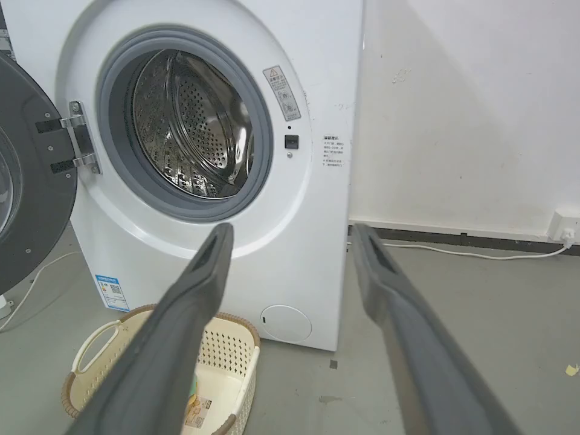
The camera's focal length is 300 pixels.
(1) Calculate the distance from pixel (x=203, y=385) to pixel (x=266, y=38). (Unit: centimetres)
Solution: 64.3 centimetres
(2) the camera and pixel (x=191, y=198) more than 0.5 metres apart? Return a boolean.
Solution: True
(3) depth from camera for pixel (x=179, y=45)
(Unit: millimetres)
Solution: 440 millimetres
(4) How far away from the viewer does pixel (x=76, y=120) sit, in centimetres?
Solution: 53.1 centimetres
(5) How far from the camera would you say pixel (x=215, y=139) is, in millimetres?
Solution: 880 millimetres
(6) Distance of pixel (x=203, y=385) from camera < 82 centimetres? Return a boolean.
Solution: True
